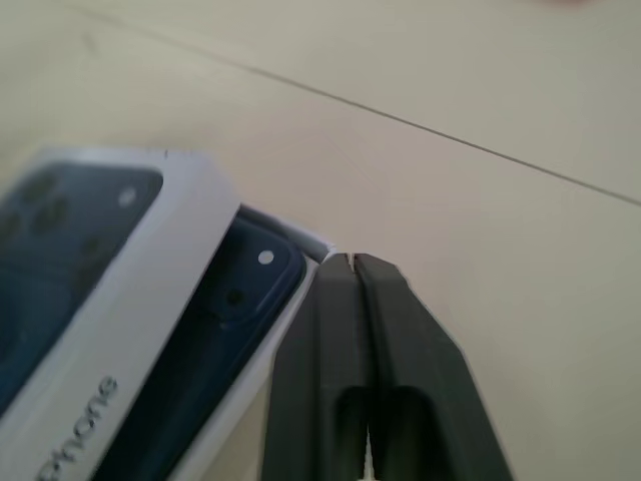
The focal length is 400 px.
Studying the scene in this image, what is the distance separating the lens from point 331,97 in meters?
0.25

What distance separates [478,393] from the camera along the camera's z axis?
0.06m

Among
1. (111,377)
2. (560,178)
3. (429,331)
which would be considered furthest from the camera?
(560,178)

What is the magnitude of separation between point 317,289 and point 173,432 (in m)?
0.07

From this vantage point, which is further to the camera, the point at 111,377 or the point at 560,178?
the point at 560,178

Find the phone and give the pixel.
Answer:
(235, 291)

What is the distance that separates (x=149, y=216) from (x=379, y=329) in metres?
0.08

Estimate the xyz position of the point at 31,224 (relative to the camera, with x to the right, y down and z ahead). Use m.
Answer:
(-0.093, -0.005, 0.128)

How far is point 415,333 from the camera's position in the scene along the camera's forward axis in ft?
0.21

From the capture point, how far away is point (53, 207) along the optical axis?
12.5cm

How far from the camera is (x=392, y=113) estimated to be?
0.23m

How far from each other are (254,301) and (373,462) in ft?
0.23

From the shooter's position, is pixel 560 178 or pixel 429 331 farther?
pixel 560 178

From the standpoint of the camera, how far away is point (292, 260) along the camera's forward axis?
134 mm

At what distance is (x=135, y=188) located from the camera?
12.3 cm

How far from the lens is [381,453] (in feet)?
0.21

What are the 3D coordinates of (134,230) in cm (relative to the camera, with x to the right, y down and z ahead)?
(-5.1, -0.3, 11.1)

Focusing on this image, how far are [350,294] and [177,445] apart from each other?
72 millimetres
